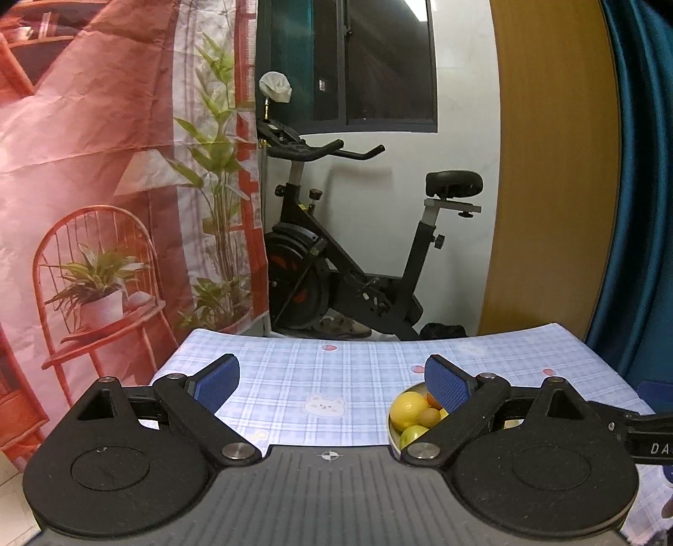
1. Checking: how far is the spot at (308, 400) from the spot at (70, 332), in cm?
About 66.3 cm apart.
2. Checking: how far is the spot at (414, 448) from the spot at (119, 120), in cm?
About 93.0 cm apart.
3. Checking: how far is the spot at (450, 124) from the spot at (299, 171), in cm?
About 64.6 cm apart.
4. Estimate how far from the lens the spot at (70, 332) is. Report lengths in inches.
It's roughly 23.8 in from the lens.
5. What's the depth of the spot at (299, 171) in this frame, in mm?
Close to 1196 mm.
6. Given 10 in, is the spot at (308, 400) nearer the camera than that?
nope
